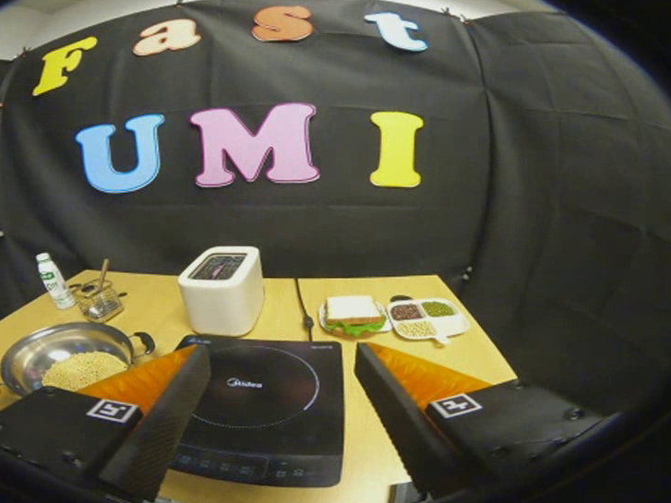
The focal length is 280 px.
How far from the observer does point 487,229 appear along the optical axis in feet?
3.006

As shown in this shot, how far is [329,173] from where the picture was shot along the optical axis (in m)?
0.819

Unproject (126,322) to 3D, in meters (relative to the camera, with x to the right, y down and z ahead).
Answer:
(-0.503, 0.205, 0.523)

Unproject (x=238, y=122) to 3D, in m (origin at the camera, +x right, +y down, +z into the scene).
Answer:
(-0.273, -0.452, 0.728)

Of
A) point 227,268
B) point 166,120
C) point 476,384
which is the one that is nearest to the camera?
point 476,384

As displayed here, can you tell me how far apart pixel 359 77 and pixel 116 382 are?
0.966 meters

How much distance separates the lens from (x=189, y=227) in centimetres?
83.8

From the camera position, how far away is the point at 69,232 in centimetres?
71.1

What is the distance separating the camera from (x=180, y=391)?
0.284 feet

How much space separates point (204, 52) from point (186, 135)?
397 mm

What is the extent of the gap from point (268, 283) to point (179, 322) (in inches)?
11.13

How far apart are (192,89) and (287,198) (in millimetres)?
563

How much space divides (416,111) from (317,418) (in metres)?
0.947

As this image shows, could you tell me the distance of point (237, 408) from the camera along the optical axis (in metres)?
0.281

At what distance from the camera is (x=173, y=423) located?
0.072 m

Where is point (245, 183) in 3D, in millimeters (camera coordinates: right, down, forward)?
(-270, -240, 804)

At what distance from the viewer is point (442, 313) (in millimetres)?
600

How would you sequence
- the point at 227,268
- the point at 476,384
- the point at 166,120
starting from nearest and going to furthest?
the point at 476,384, the point at 227,268, the point at 166,120

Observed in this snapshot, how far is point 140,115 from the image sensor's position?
0.666 m

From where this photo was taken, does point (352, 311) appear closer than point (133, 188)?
Yes

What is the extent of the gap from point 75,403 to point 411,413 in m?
0.118

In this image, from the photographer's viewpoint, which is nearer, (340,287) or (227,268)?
(227,268)
